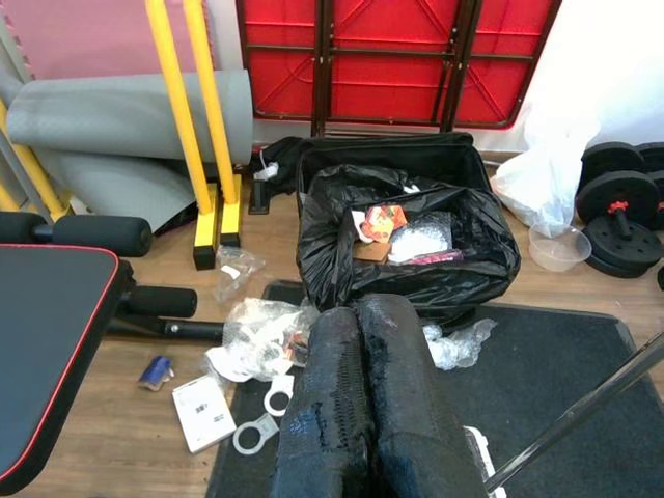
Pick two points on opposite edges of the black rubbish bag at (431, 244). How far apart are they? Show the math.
Physical size ≈ 50.1 cm
Endpoints: (300, 233), (518, 252)
Apparent size = √((518 - 300)² + (252 - 233)²) = 219 px
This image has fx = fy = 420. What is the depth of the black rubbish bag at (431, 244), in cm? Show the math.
Distance = focal length × physical size / apparent size = 420 × 50.1 / 219 = 96.1 cm
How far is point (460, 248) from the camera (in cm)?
107.4
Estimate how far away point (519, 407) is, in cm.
92.6
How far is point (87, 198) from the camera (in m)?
1.108
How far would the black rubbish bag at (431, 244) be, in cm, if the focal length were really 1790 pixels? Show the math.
Distance = focal length × physical size / apparent size = 1790 × 50.1 / 219 = 409.5 cm
